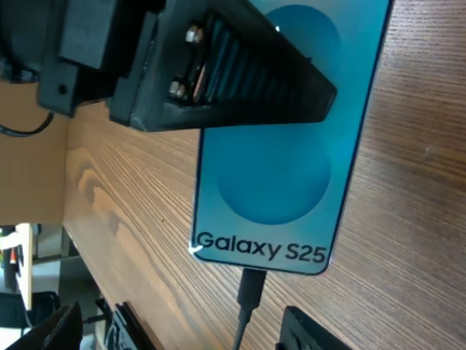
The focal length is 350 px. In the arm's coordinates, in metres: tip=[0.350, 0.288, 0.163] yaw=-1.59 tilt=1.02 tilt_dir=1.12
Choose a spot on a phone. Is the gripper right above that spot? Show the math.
Phone: pixel (274, 171)
Going straight down, the gripper lands at: (441, 246)
Gap right in the image ≈ -0.031 m
Gap up in the image ≈ 0.041 m
Image right, in the arm's axes = (cos(yaw), sin(yaw)) = (cos(-1.59), sin(-1.59)) = (-0.019, -1.000)
Image up, in the arm's axes = (-sin(yaw), cos(yaw)) = (1.000, -0.019)
Move = gap right × image right + gap up × image up = -0.031 × (-0.019, -1.000) + 0.041 × (1.000, -0.019) = (0.042, 0.030) m
Goal = tip + move = (0.350, 0.288) + (0.042, 0.030) = (0.392, 0.318) m
Distance to move = √(0.042² + 0.030²) = 0.052 m
Lined up (within 0.02 m)? 0.052 ≥ 0.02, so no
